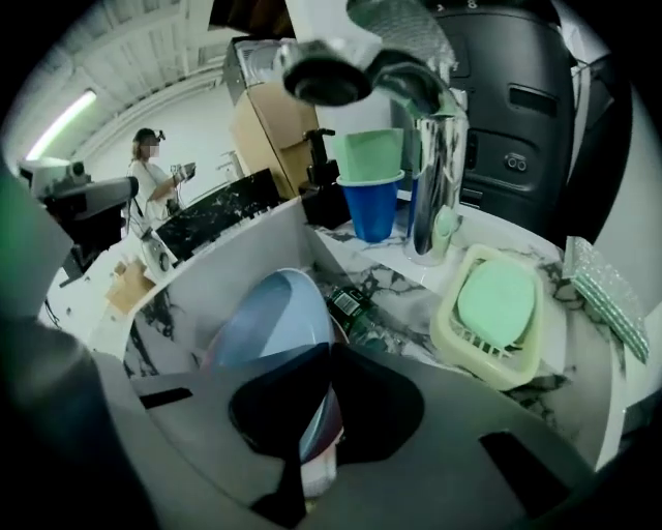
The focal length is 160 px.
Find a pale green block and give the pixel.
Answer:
(499, 295)

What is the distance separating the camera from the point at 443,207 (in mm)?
111

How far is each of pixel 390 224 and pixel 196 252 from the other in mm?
700

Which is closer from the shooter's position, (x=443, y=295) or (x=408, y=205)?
(x=443, y=295)

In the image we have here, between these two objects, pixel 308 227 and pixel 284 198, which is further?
pixel 284 198

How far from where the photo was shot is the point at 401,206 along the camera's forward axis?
0.620 ft

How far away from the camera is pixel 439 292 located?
123mm

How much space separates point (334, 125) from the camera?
1.448ft

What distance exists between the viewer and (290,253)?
28.3cm

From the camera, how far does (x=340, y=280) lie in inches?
10.93

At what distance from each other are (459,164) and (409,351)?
0.764 ft

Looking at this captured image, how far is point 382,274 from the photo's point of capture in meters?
0.175

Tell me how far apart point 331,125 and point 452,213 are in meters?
0.579

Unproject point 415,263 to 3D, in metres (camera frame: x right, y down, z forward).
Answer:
(0.089, -0.003, 0.154)

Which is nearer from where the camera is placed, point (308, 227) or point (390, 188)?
point (390, 188)

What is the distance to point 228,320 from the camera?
9.72 inches

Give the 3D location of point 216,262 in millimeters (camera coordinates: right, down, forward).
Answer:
(-171, -6, 203)

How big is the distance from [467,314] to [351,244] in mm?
148
